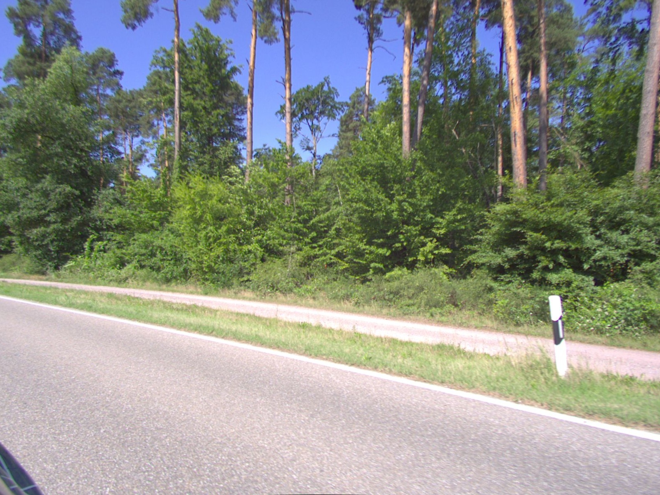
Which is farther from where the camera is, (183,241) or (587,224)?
(183,241)

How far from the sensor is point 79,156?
32.2 metres

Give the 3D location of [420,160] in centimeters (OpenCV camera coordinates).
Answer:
(377, -353, 1718)

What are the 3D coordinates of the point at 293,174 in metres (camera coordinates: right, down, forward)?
(-1.85, -3.56, 20.69)

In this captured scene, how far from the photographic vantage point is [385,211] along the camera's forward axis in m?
16.6

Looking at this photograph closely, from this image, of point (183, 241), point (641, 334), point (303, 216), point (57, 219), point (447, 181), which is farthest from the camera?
point (57, 219)

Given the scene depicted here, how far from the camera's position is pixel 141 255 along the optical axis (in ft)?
79.0

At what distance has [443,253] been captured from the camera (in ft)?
55.8

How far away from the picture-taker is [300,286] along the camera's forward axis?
19.1 m

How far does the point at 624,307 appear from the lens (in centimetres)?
1013

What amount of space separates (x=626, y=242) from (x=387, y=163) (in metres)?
8.40

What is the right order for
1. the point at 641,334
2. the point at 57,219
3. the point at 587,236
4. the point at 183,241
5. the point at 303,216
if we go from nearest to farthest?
1. the point at 641,334
2. the point at 587,236
3. the point at 303,216
4. the point at 183,241
5. the point at 57,219

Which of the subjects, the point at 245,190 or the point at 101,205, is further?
the point at 101,205

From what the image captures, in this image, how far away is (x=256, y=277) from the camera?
18.9 m

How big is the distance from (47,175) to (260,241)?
19420mm

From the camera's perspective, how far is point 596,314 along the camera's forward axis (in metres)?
10.3

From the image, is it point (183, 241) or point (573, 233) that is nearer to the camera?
point (573, 233)

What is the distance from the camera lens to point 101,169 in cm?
3206

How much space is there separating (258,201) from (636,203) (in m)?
16.5

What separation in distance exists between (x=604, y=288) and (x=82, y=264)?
102ft

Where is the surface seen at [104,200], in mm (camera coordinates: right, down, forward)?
(-16673, -3406, 30106)

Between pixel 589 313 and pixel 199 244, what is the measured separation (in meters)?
16.7

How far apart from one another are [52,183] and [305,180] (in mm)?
19153
